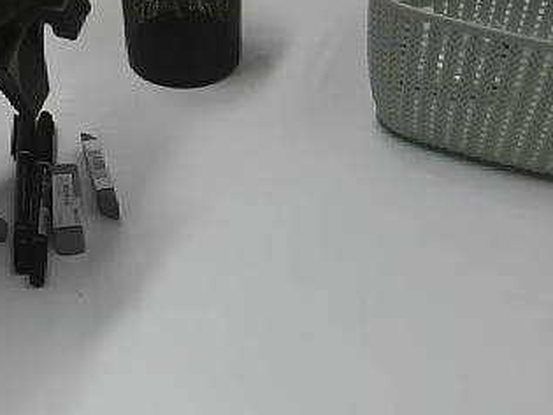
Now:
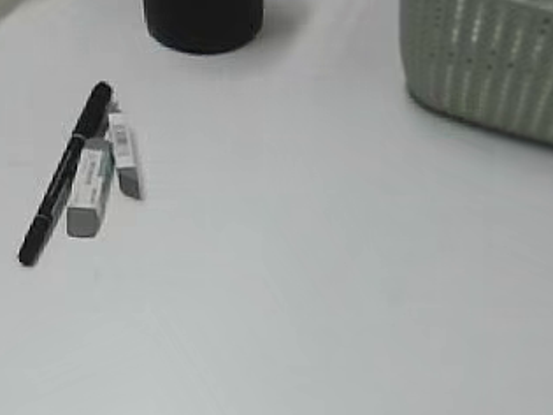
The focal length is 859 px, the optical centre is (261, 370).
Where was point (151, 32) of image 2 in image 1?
[135, 68]
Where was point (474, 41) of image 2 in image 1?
[440, 68]
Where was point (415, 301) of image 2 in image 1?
[389, 311]
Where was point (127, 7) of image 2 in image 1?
[109, 45]
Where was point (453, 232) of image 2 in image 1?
[425, 248]
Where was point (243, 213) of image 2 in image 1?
[222, 231]
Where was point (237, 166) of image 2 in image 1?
[216, 188]
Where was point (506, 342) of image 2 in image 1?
[477, 348]
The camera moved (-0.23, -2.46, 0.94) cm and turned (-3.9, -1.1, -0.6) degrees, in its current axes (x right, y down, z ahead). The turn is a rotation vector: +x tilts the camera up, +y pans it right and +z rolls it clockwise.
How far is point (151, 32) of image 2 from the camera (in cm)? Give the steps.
Match in image 1: (135, 68)
Lens distortion: small
With the camera's turn undone = (135, 68) rotated by (3.9, 1.1, 0.6) degrees = (152, 0)
Disparity in y = 0 - 32 = -32 px
Pixels from centre = 0 - 370 = -370 px
Depth = (focal length * move down - pixels from centre * move ahead) / disparity = (859 * (-2.46) - (-370) * 0.94) / (-32) = (-2113.14 - (-347.8)) / (-32) = -1765.34 / (-32) = 55.2 cm
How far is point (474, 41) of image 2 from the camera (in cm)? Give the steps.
Match in image 1: (440, 68)
Lens distortion: small
With the camera's turn undone = (440, 68) rotated by (3.9, 1.1, 0.6) degrees = (466, 1)
Disparity in y = 1 - 41 = -40 px
Pixels from centre = 1 - 370 = -369 px
Depth = (focal length * move down - pixels from centre * move ahead) / disparity = (859 * (-2.46) - (-369) * 0.94) / (-40) = (-2113.14 - (-346.86)) / (-40) = -1766.28 / (-40) = 44.2 cm
